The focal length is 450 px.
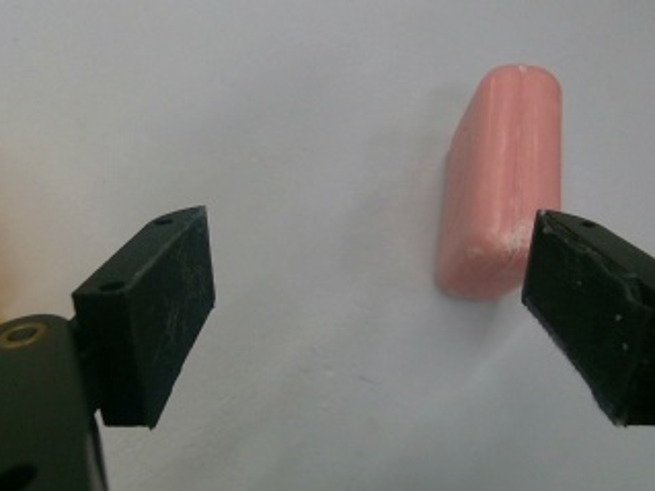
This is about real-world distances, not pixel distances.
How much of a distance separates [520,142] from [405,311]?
7.6 centimetres

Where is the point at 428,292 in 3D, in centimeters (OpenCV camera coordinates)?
(4.1, 1.9, 18.1)

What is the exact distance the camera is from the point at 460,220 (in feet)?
0.493

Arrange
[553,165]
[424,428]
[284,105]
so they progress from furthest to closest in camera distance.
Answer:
[284,105] → [424,428] → [553,165]

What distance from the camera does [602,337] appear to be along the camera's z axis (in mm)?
79

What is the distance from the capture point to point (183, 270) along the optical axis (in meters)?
0.093

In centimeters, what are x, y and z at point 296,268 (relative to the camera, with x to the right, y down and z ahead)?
(-1.3, 0.9, 18.4)

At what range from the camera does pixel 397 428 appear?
0.162m

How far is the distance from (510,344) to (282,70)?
0.164 m

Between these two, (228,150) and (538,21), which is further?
(538,21)

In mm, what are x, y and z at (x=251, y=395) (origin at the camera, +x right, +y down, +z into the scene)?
(-28, 56, 166)

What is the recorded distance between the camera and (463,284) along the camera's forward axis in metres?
0.161

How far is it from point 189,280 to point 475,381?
0.397ft

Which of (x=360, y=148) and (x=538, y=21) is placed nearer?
(x=360, y=148)

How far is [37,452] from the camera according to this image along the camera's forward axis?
51 millimetres

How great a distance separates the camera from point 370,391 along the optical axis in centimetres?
16.7

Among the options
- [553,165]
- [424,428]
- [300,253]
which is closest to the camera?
[553,165]

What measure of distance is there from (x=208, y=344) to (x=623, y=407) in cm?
13.8

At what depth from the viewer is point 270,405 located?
0.541ft

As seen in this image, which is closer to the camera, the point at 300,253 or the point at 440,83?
the point at 300,253

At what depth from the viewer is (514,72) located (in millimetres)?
155

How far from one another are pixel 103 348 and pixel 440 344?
0.428 feet

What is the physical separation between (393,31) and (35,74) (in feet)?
0.583
